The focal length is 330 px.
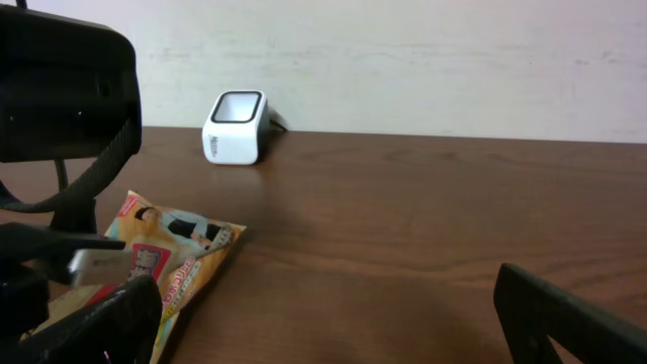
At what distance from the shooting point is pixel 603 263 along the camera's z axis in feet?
1.020

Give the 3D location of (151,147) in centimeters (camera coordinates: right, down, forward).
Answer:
(-30.7, -6.1, 59.2)

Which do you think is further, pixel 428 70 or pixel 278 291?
pixel 428 70

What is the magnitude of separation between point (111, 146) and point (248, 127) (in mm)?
324

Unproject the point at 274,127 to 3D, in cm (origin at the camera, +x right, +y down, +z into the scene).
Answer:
(-8.8, -10.1, 62.7)

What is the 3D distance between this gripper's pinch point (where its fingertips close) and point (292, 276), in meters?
0.232

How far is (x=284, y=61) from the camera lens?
1.834ft

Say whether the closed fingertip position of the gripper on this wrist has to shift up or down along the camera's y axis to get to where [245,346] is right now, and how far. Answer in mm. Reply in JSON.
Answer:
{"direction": "down", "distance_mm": 97}

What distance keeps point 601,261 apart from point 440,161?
0.757ft

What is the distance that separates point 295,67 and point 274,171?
0.194m

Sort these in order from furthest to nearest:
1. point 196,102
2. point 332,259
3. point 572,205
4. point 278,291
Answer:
1. point 196,102
2. point 572,205
3. point 332,259
4. point 278,291

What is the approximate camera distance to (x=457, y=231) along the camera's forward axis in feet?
1.184

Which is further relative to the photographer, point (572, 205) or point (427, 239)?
point (572, 205)

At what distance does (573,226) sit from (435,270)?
0.177 metres

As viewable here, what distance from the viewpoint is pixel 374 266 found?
1.060ft

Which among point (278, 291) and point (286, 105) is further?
point (286, 105)

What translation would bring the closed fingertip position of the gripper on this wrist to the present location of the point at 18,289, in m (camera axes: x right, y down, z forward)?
(-0.139, 0.015, 0.055)

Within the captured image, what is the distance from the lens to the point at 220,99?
53.6cm

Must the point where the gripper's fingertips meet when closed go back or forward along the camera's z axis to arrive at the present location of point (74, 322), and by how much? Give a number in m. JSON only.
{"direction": "back", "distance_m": 0.032}

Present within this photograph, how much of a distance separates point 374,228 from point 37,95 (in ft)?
1.015

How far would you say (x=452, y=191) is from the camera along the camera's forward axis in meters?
0.427

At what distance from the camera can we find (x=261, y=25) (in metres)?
0.537

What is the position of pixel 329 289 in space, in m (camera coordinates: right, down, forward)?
(0.008, 0.101, 0.303)

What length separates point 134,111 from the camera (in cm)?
17.1

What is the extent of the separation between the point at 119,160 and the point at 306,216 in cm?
25.0

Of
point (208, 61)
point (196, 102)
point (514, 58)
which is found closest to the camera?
point (514, 58)

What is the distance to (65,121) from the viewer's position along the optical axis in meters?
0.150
